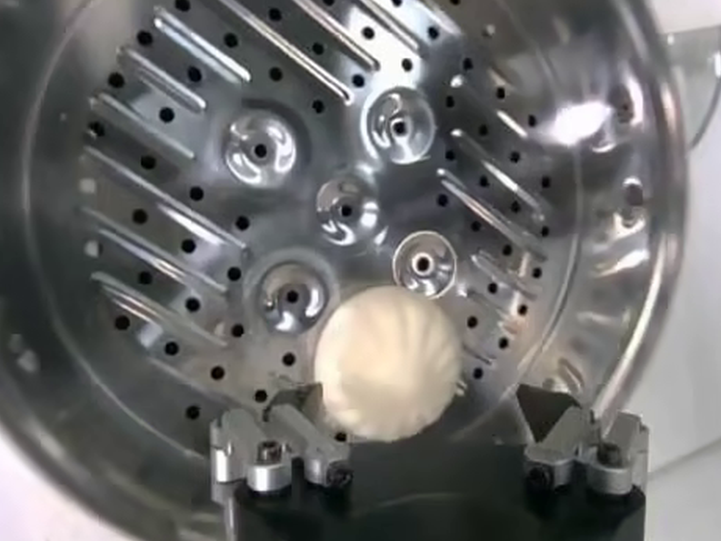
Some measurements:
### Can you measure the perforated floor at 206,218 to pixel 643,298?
Around 0.217 m

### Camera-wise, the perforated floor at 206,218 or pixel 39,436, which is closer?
Pixel 39,436

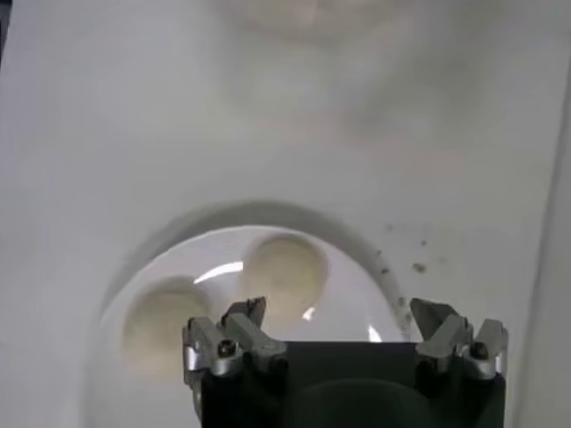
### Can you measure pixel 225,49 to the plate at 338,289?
Around 0.271 m

